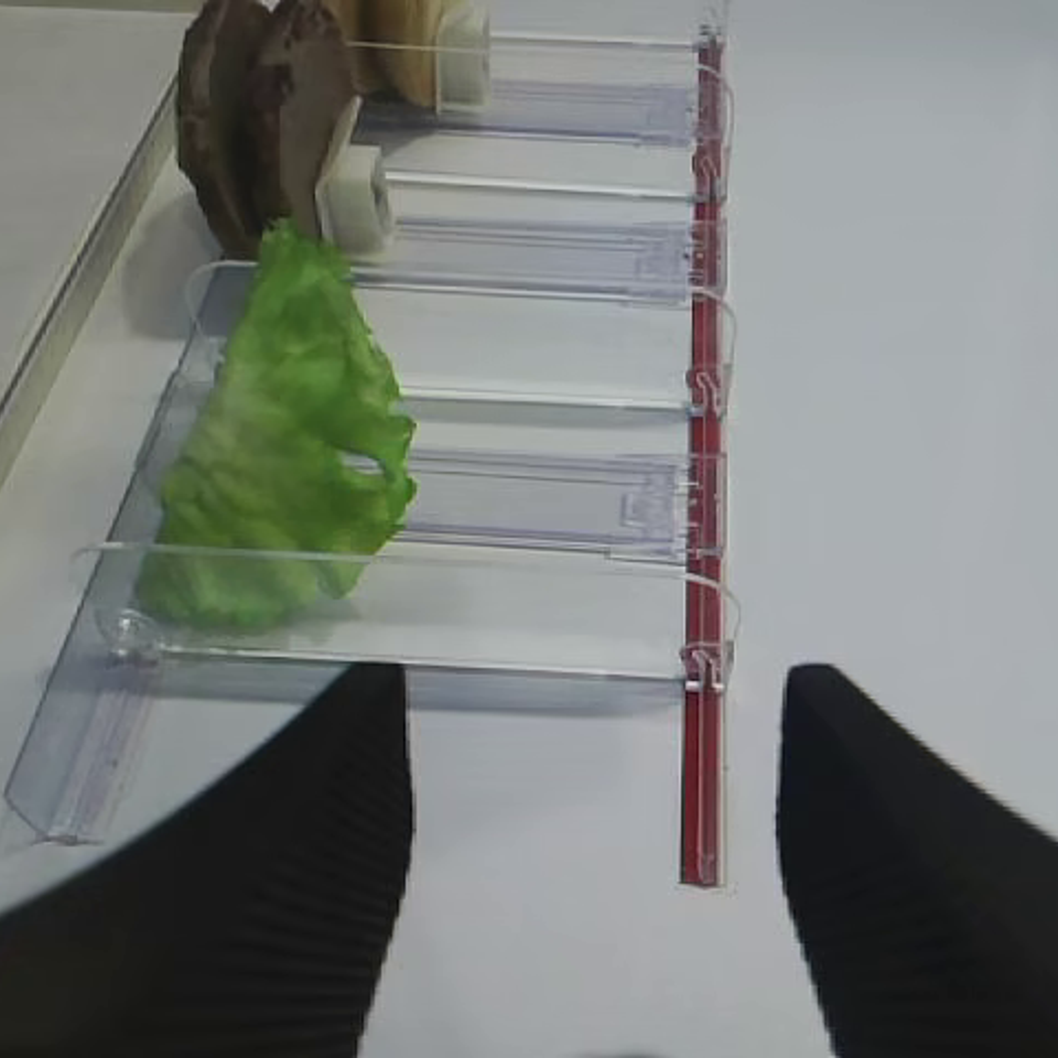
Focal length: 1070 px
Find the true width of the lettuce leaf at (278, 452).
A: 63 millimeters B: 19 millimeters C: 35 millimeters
A
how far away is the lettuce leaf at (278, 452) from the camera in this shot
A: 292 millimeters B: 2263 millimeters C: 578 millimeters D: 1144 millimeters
A
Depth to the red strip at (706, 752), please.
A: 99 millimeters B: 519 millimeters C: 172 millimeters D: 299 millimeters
D
